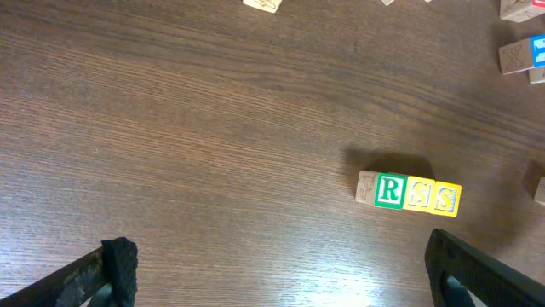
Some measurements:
Operator: How should I move — left/right, up/down — so the gripper aims at the wooden cube at x=523, y=54? Tell me briefly.
Robot: Just 10.2 in right and 1.6 in up.
Operator: In this picture, the wooden block at x=368, y=179 is left of the gripper or right? Answer in a sentence.
Robot: For the wooden block at x=368, y=179, it's right.
Operator: What's the distance from my viewpoint to the wooden cube at x=523, y=54? Tell me briefly.
Robot: About 11.2 in from the camera.
Operator: What's the along-axis gap between the gripper tips and the wooden block at x=368, y=179? Tell me briefly.
Robot: The wooden block at x=368, y=179: 5.7 in.
